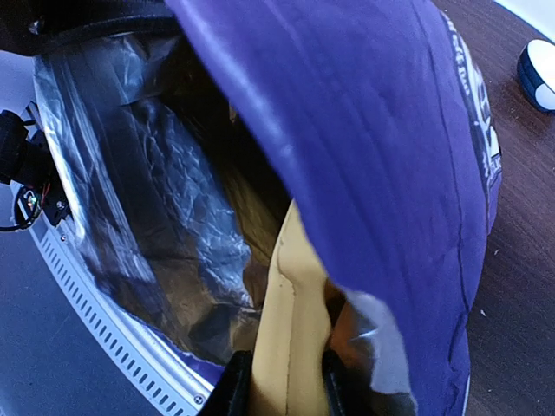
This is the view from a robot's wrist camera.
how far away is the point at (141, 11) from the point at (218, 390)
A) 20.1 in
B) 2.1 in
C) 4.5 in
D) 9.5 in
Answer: C)
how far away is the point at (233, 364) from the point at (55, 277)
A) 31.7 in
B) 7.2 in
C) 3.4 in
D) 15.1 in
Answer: D)
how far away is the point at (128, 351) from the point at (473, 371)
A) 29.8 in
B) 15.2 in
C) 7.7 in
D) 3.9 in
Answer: B)
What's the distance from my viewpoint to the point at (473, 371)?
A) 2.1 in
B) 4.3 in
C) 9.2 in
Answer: C)
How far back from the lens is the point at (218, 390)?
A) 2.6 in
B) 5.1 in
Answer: A)
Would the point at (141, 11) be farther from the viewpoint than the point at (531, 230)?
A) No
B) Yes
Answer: A)
